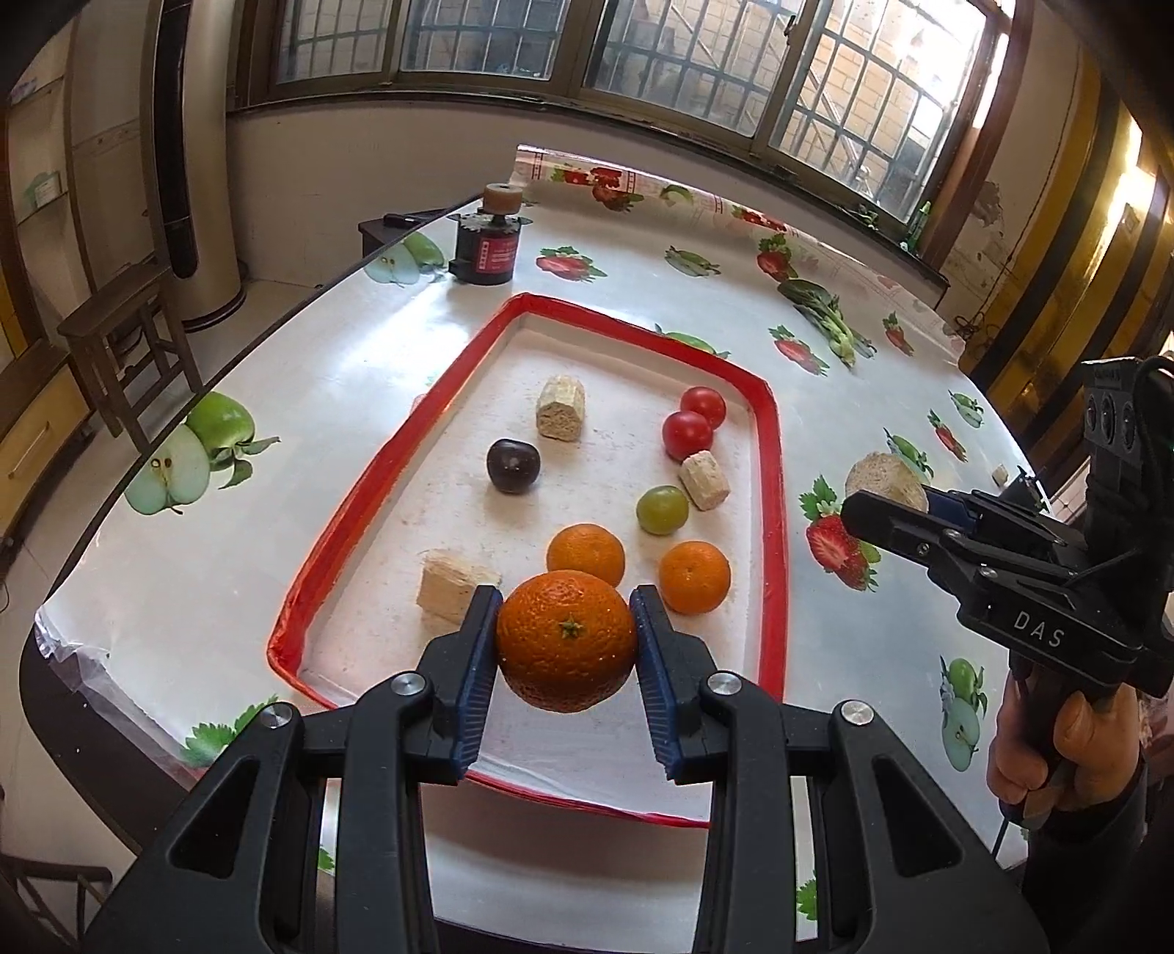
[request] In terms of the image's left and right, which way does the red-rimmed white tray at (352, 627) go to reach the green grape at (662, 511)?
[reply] right
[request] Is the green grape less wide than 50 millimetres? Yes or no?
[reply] yes
